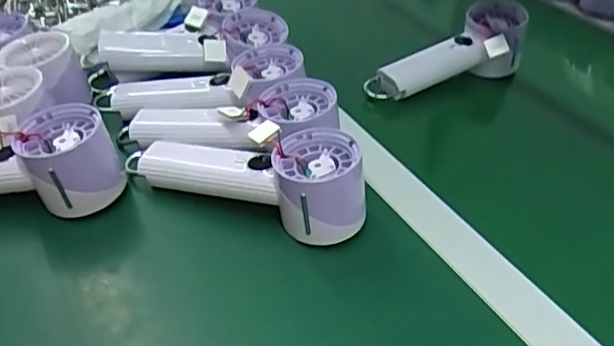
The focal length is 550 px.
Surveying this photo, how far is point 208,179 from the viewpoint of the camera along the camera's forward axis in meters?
0.42

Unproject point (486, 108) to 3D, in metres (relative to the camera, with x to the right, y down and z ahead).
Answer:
(0.206, -0.074, 0.632)

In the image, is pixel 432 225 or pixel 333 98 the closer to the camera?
pixel 333 98

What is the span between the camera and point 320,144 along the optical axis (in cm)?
40.0

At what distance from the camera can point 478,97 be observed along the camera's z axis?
2.025 ft

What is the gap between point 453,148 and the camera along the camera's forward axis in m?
0.65

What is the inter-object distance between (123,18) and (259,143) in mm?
299

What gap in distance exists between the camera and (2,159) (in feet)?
1.32

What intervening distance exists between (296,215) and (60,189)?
0.550 ft

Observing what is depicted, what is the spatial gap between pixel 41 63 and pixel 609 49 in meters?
0.68

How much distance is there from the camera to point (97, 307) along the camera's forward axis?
1.174 feet

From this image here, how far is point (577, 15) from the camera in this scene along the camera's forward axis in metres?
0.69

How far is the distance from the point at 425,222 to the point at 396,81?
0.14 m

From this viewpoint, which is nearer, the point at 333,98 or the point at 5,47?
the point at 333,98

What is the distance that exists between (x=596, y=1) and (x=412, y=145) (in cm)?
32.4

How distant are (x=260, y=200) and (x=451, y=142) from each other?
31.8 cm

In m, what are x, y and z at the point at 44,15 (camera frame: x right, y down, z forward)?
(-0.275, -0.165, 0.574)

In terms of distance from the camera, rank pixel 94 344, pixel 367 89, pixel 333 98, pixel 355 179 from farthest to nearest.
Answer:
pixel 367 89, pixel 333 98, pixel 355 179, pixel 94 344

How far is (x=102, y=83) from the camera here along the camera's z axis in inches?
20.94

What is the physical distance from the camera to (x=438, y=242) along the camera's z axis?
1.804ft

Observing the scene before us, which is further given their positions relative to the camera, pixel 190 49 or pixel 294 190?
pixel 190 49

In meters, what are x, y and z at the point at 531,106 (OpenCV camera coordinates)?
(0.267, -0.080, 0.656)

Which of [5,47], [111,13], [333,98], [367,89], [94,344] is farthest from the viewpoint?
[111,13]
